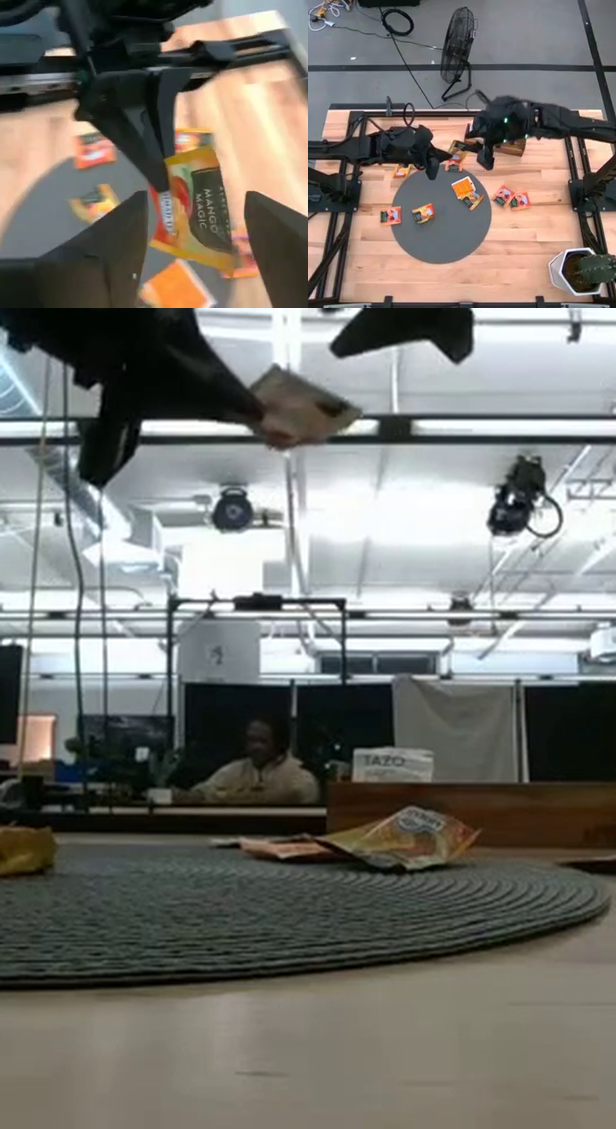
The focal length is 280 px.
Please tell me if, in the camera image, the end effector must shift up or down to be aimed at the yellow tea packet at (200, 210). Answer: For the jaws to point directly at the yellow tea packet at (200, 210), the camera frame direction is down.
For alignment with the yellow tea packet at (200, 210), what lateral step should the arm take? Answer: With respect to the gripper tips, the lateral displacement of the yellow tea packet at (200, 210) is 0.5 centimeters right.
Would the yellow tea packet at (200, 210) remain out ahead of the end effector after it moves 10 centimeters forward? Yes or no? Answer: no
